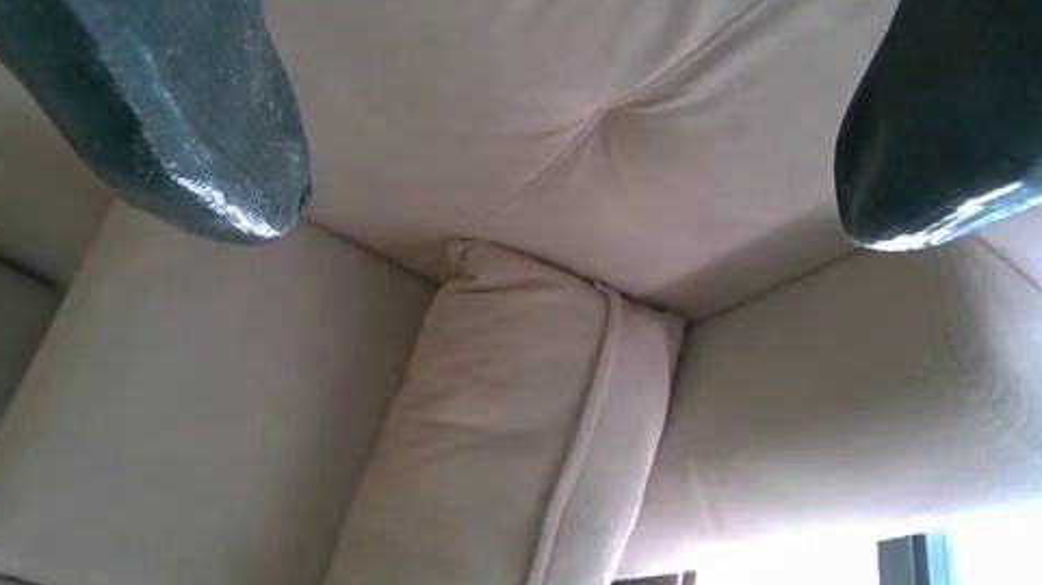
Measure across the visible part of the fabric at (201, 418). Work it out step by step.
Actual span: about 31.9 cm
Edge pixels: (39, 357), (357, 478)
Span in the image = sqrt((357 - 39)^2 + (478 - 357)^2) = 340 px
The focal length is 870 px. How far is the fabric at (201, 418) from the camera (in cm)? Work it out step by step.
Distance from the camera = focal length * actual span / span in the image = 870 * 31.9 / 340 = 81.6 cm
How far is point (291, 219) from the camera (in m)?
0.100
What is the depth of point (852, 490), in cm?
79.7
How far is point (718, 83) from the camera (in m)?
0.636
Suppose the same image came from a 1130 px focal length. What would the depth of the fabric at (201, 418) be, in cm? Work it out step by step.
Distance from the camera = focal length * actual span / span in the image = 1130 * 31.9 / 340 = 106.0 cm
